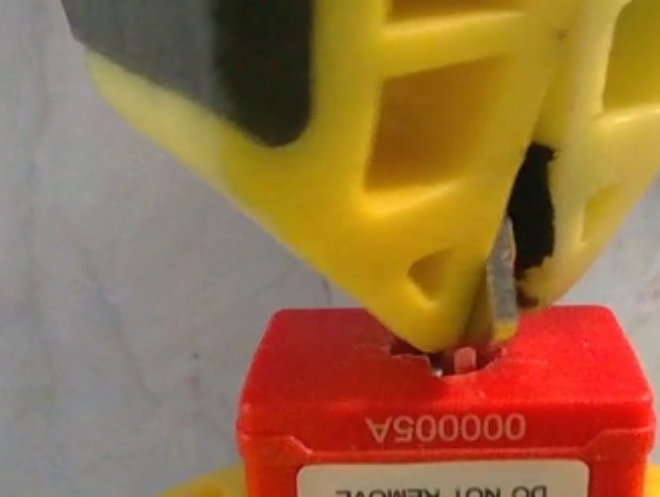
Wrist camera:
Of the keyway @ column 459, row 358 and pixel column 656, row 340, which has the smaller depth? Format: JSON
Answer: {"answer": "keyway @ column 459, row 358"}
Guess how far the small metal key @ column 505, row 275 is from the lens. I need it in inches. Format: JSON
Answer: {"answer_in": 2.6}
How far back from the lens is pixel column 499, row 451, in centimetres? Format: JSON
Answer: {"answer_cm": 6.8}
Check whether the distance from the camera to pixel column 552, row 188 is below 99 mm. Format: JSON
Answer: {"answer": true}
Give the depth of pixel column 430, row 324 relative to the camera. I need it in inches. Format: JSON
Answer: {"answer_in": 2.7}
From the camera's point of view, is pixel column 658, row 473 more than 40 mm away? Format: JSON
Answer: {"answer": true}
